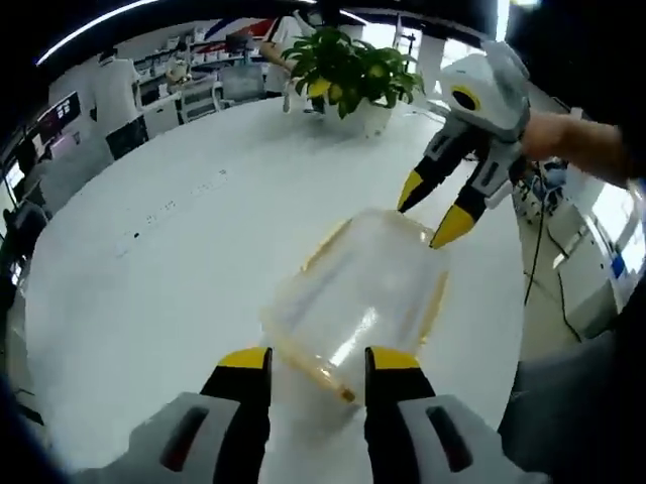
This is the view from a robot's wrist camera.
How far into the scene is the spot at (x=292, y=383), counting from the camera? (in millimetres) Answer: about 170 mm
Need depth of the spot at (x=347, y=430) from the camera. (in millimetres) Answer: about 142 mm
In terms of distance from the camera, does the spot at (x=240, y=295) exceed the spot at (x=203, y=370)? (Y/N) Answer: Y
How far into the scene is the spot at (x=186, y=266), counting from the camera? (in millimetres) Answer: about 243 mm
the depth at the spot at (x=445, y=267)? (in millimetres) Answer: about 261 mm
